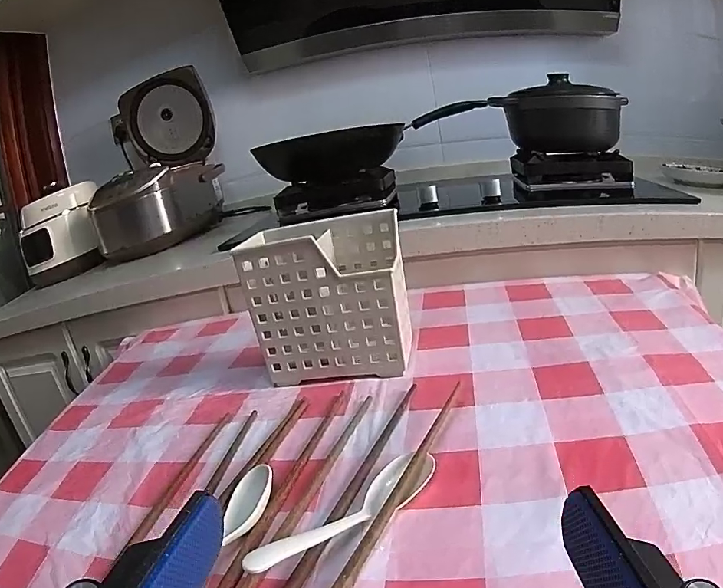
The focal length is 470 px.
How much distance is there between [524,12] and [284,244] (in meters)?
0.901

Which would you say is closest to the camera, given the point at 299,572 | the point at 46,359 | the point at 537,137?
the point at 299,572

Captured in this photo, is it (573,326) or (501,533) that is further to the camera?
(573,326)

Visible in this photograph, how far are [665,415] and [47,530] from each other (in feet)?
1.725

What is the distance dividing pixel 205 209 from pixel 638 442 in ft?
3.292

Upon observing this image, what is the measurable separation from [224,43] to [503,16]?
2.343ft

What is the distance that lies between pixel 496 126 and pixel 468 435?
980 millimetres

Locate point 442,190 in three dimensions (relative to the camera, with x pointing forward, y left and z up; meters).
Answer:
(0.909, -0.154, 0.206)

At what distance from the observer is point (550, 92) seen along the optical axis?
74.4 cm

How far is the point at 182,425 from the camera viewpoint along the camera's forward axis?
43.3 cm

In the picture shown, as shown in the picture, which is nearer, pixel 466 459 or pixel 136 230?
pixel 466 459

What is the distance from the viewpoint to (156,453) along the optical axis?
1.293 feet

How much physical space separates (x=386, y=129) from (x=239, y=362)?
507 millimetres

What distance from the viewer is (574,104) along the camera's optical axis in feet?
2.348

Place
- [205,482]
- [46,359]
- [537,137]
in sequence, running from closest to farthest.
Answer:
1. [205,482]
2. [537,137]
3. [46,359]

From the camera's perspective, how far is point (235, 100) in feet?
3.889

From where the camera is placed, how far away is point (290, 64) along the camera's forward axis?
3.475 ft

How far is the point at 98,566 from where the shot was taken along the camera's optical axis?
0.264 meters

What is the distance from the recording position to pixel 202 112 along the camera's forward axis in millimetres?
1106

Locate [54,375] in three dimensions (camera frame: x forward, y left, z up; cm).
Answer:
(85.6, 66.4, -14.5)

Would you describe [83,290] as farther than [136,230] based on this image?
No

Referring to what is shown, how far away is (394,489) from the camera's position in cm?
28.8

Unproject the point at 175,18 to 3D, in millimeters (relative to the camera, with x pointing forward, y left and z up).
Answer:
(1115, 533, 808)
